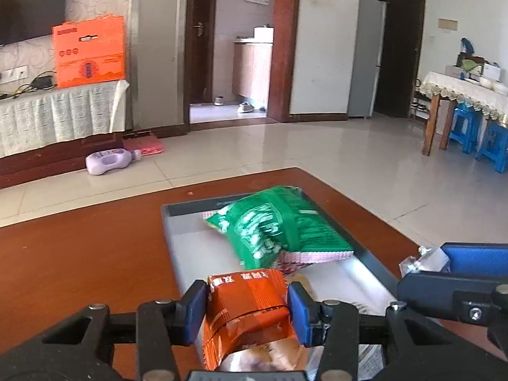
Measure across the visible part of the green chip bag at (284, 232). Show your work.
Actual span ~ 8.1 cm
Endpoints: (243, 266), (314, 208)
Span in pixels = sqrt((314 - 243)**2 + (266 - 208)**2) = 92 px
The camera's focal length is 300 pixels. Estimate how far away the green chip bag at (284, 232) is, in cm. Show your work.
Distance from the camera = focal length * actual span / span in pixels = 300 * 8.1 / 92 = 26.4 cm
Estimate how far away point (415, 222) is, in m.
1.276
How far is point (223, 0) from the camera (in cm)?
285.4
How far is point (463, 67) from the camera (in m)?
2.573
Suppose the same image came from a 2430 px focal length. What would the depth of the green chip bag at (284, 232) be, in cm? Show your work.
Distance from the camera = focal length * actual span / span in pixels = 2430 * 8.1 / 92 = 213.9 cm
